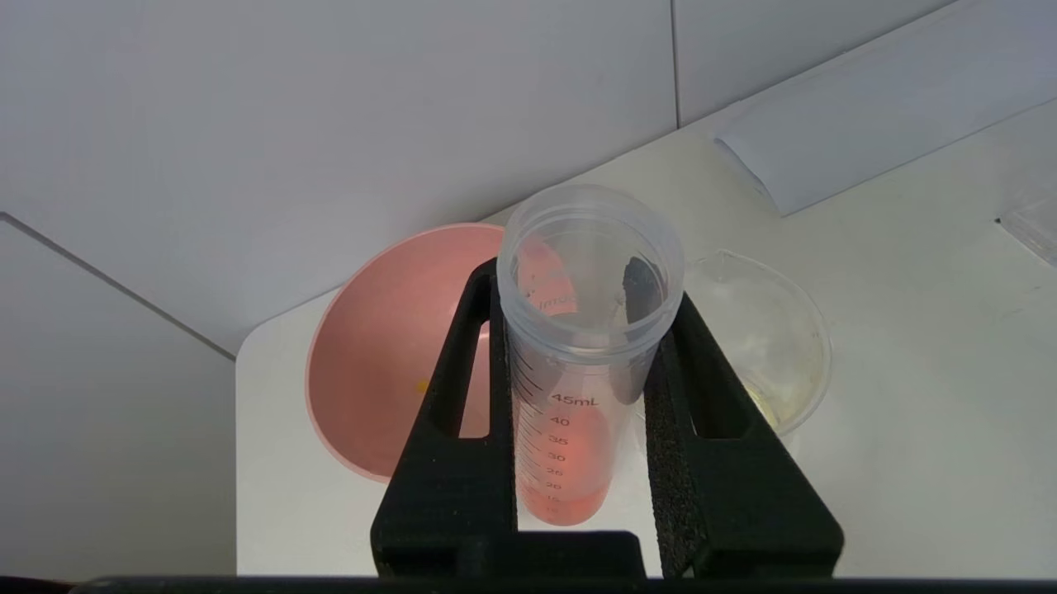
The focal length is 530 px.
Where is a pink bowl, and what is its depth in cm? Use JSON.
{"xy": [386, 318], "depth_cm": 33.0}
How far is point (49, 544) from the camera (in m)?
0.545
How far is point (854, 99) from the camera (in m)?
0.377
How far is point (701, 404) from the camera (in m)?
0.092
